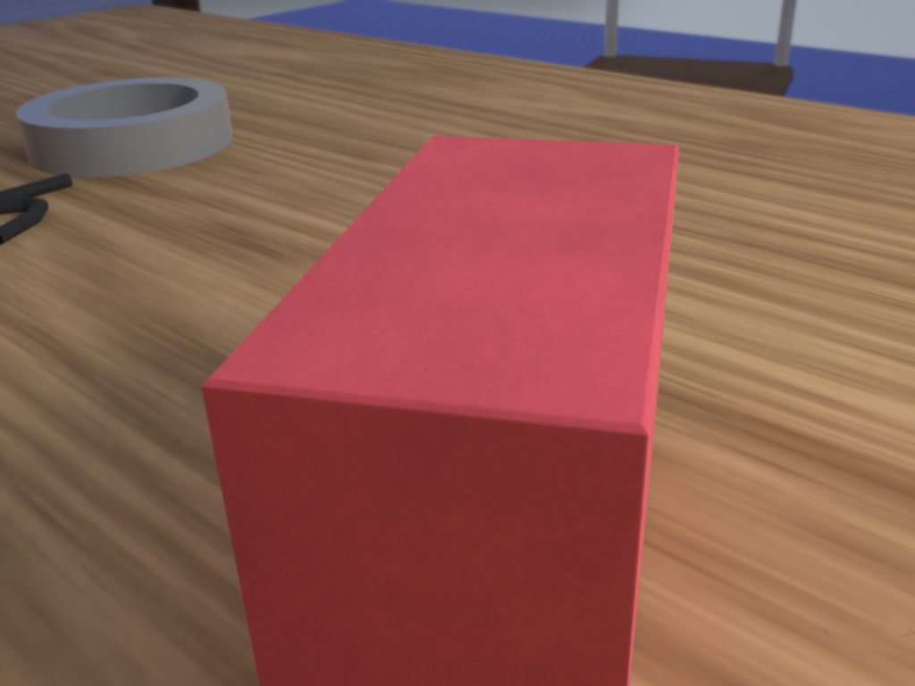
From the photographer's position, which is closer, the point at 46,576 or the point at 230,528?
the point at 230,528

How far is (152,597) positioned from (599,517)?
119mm

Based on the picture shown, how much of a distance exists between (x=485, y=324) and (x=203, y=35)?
729mm

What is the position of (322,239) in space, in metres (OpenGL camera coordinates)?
(-0.054, 0.041, -0.360)

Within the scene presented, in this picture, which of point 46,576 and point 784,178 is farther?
point 784,178

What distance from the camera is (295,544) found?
0.123m

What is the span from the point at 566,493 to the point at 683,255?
0.801ft

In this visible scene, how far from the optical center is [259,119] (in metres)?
0.525

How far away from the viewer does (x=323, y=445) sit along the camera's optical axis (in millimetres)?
114

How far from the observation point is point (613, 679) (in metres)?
0.121

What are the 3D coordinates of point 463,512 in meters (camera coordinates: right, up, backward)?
(0.001, -0.021, -0.114)

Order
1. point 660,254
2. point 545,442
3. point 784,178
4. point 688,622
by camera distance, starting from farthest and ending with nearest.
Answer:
point 784,178, point 688,622, point 660,254, point 545,442

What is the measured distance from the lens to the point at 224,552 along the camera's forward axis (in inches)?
7.94

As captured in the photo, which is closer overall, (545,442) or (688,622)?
(545,442)

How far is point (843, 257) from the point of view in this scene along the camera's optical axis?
33.0 cm

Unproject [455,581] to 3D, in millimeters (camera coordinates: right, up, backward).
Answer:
(0, -31, -120)

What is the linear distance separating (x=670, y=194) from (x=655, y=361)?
0.062 metres

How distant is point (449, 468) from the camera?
11.1 cm

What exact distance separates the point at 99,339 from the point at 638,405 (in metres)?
0.231

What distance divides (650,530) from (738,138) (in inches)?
12.30

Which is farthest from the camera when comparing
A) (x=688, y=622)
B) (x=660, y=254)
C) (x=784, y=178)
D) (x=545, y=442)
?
(x=784, y=178)

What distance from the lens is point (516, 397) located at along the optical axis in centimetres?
10.8

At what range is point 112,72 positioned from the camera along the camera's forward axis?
0.649 metres
